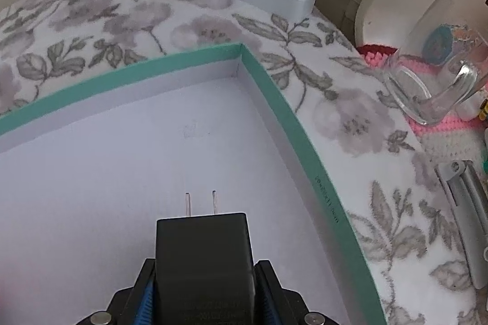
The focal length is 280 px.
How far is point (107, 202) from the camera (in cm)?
15.6
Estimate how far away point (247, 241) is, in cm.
10.7
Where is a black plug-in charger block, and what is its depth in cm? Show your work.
Location: (205, 284)
Edges: (154, 281), (255, 275)
Apparent span = √((255 - 154)² + (281 - 275)²) = 101 px
Real span ≈ 3.8 cm
Depth = focal length · real span / apparent span = 280 · 3.8 / 101 = 10.5 cm
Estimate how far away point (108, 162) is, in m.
0.17
